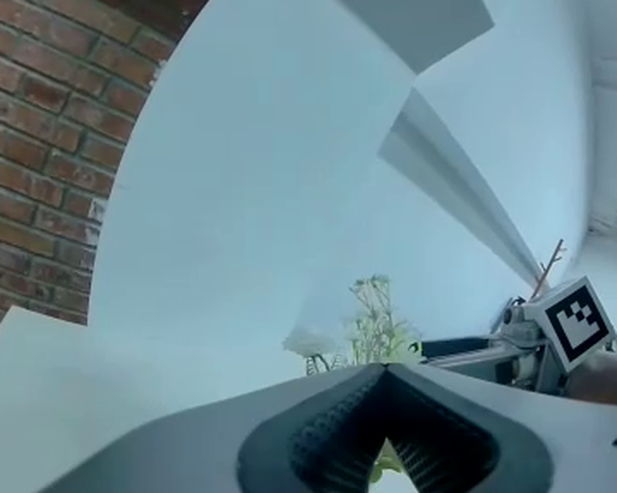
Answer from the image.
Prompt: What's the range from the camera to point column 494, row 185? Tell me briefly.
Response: Somewhere near 83cm.

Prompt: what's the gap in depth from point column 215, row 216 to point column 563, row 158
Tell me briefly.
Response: Estimated 69cm.

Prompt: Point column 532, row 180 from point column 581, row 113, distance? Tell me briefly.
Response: It's about 104cm.

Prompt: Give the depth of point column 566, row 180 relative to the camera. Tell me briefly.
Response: 132cm or so.

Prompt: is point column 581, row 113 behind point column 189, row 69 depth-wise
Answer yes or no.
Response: Yes.

